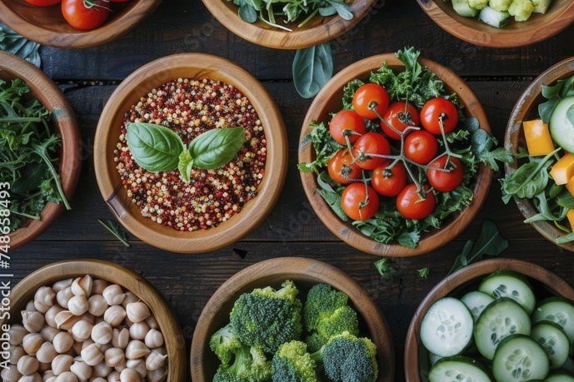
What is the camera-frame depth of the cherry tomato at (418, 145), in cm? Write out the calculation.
Edge pixels: (402, 148), (438, 148)
Real size parallel to the image plane ≈ 2.7 cm
Size in the image = 438 − 402 = 36 px
Focal length ≈ 1240 px
Distance from the camera = focal length × real size / size in the image = 1240 × 2.7 / 36 = 93.0 cm
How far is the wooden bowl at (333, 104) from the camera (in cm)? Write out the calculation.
Edge pixels: (394, 53), (394, 258)
Real size parallel to the image plane ≈ 16.1 cm
Size in the image = 258 − 53 = 205 px
Distance from the camera = focal length × real size / size in the image = 1240 × 16.1 / 205 = 97.4 cm
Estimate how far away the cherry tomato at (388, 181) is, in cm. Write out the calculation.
Edge pixels: (388, 162), (388, 197)
Real size parallel to the image plane ≈ 2.7 cm
Size in the image = 197 − 162 = 35 px
Distance from the camera = focal length × real size / size in the image = 1240 × 2.7 / 35 = 95.7 cm
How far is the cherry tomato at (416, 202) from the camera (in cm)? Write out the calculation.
Edge pixels: (395, 201), (436, 201)
Real size parallel to the image plane ≈ 3.1 cm
Size in the image = 436 − 395 = 41 px
Distance from the camera = focal length × real size / size in the image = 1240 × 3.1 / 41 = 93.8 cm
